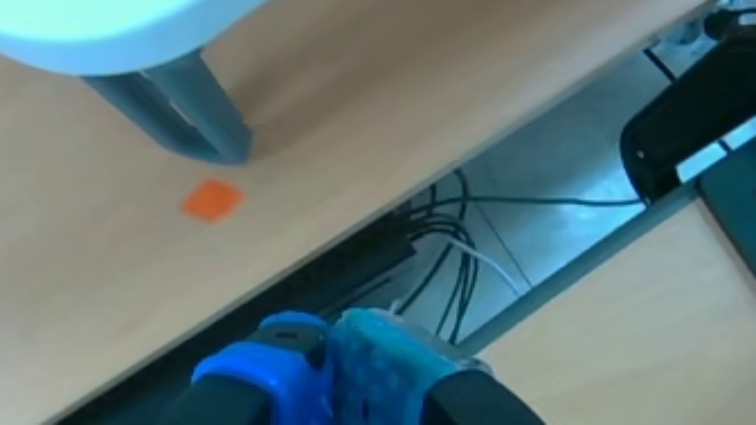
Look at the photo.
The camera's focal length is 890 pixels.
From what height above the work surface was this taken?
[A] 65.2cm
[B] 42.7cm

B

